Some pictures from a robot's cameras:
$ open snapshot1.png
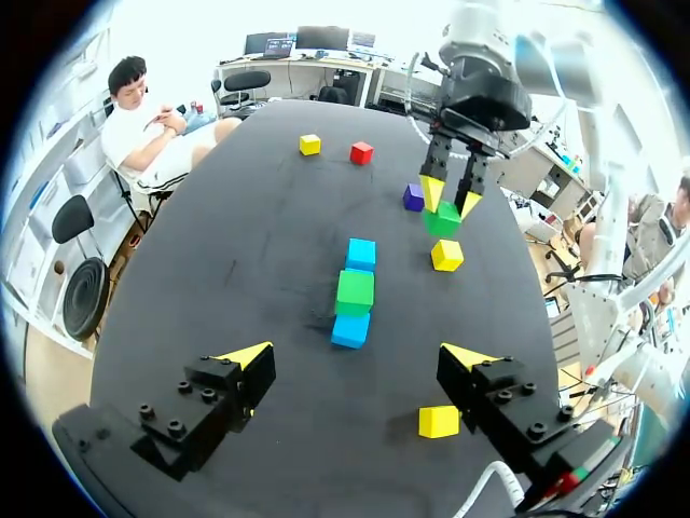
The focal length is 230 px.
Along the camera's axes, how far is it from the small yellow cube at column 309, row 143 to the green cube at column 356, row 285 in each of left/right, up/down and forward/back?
8.4 cm right, 24.1 cm down, 17.6 cm back
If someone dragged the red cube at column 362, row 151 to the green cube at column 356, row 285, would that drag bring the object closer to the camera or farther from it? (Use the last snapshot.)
Closer
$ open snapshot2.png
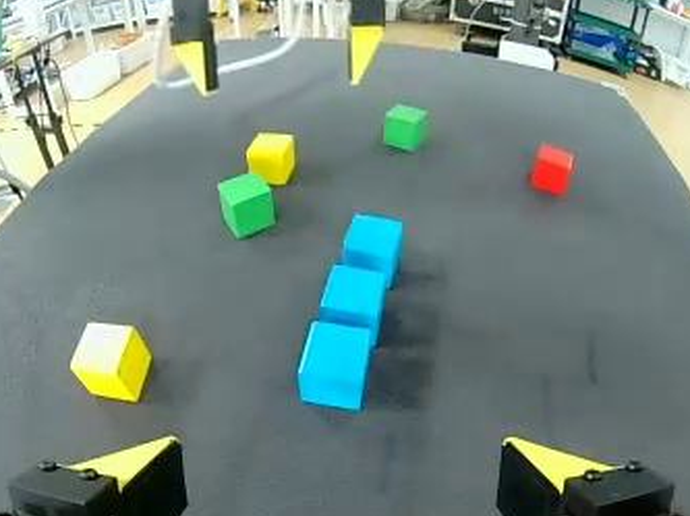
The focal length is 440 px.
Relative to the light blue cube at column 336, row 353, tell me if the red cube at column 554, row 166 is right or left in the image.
Right
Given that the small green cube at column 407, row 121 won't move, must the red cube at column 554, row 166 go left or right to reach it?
Left
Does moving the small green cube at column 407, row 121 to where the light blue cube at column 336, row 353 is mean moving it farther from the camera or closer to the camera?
Closer
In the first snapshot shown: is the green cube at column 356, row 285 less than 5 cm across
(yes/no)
Yes
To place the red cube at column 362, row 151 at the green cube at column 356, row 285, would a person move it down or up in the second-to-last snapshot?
Down
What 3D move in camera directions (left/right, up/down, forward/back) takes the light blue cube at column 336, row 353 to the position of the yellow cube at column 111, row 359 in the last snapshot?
11.3 cm left, 0.5 cm down, 1.0 cm back
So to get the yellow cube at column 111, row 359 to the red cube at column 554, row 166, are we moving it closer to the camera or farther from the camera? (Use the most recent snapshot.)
Farther
